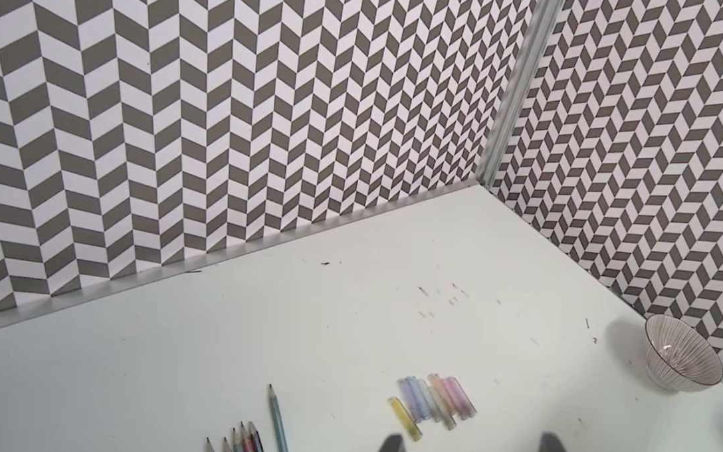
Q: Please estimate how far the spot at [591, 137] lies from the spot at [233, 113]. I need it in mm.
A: My estimate is 591 millimetres.
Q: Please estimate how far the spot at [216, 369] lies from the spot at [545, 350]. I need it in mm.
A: My estimate is 407 millimetres.
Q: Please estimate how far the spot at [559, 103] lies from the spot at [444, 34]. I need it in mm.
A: My estimate is 273 millimetres.
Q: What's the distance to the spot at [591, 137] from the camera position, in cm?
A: 73.6 centimetres from the camera.
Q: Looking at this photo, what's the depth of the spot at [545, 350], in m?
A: Somewhere near 0.591 metres.
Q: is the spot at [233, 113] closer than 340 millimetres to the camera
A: No.
